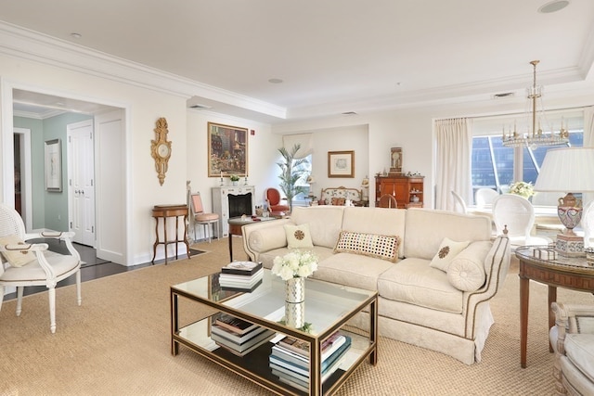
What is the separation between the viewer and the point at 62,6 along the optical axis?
301 cm

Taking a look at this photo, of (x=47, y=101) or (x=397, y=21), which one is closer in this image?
(x=397, y=21)

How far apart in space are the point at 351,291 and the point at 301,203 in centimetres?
628

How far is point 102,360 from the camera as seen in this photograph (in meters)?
2.26

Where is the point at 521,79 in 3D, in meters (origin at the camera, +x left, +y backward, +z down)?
(-3.43, -5.07, -1.82)

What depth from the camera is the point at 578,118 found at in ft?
18.0

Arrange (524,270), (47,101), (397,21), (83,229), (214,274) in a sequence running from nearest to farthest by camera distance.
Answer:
(524,270) < (214,274) < (397,21) < (47,101) < (83,229)

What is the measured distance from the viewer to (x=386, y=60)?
444 centimetres

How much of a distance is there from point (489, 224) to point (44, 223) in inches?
324

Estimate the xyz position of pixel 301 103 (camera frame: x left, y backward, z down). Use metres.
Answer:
(-0.09, -6.96, -1.99)

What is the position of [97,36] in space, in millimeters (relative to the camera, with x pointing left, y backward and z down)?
(2186, -3637, -1773)

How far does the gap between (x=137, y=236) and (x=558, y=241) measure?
4771 millimetres

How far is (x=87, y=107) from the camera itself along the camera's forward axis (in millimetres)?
4578

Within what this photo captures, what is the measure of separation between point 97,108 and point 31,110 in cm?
297

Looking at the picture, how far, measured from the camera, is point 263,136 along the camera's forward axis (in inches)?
320

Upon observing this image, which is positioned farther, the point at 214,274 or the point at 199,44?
the point at 199,44

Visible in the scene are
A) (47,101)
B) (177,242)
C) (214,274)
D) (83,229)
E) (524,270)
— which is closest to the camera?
(524,270)

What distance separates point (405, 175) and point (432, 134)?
94cm

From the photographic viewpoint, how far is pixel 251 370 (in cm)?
190

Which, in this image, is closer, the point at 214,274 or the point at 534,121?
the point at 214,274

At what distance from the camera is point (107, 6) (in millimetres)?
3010

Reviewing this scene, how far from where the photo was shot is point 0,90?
11.2ft

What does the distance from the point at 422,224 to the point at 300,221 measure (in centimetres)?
140
